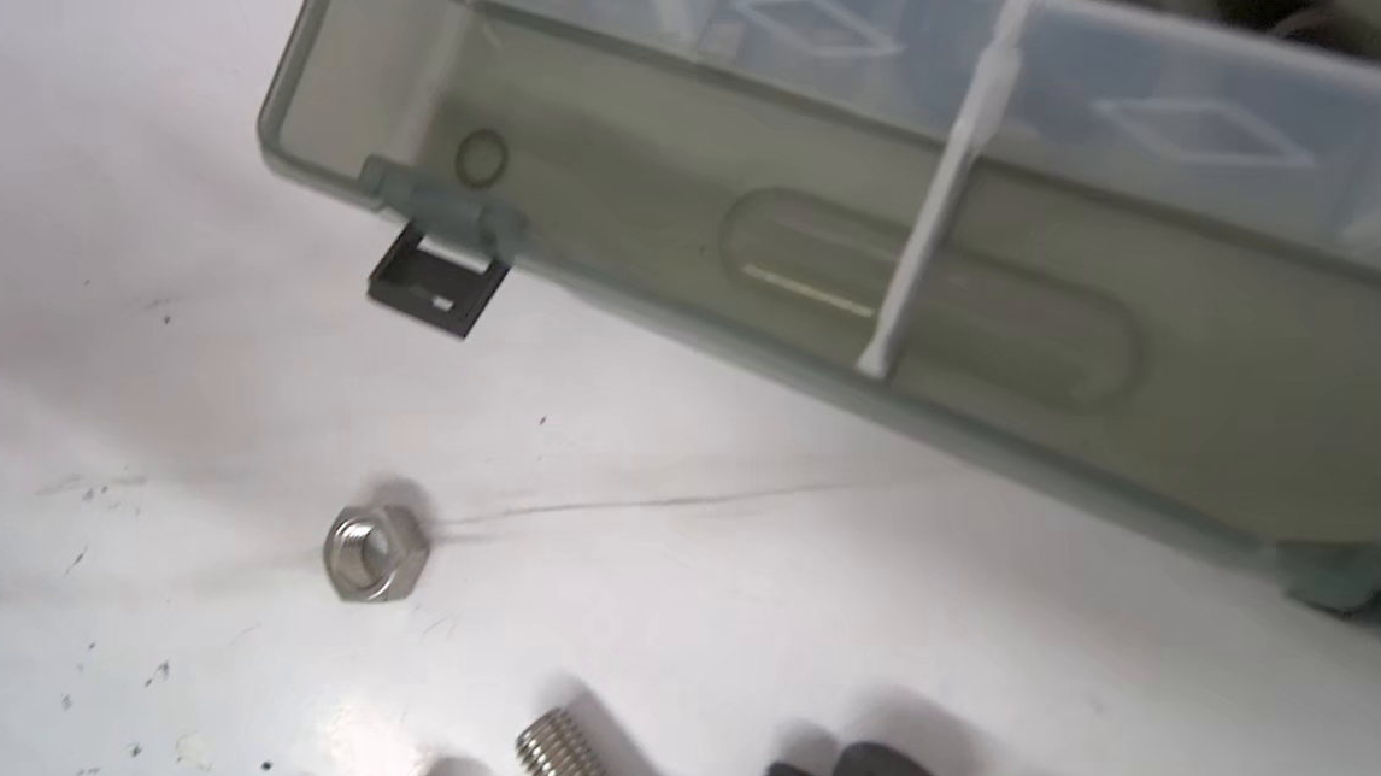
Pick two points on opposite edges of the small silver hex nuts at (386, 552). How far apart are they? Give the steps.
True span: about 2.9 cm
Opposite edges: (323, 552), (430, 552)
Span in the image = 430 - 323 = 107 px
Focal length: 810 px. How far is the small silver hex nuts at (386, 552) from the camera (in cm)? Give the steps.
Distance from the camera = focal length * true span / span in the image = 810 * 2.9 / 107 = 22.0 cm
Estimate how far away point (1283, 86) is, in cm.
12.3
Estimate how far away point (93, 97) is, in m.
0.27
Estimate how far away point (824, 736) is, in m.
0.19
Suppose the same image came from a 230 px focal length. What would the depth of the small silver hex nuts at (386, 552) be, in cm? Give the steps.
Distance from the camera = focal length * true span / span in the image = 230 * 2.9 / 107 = 6.2 cm
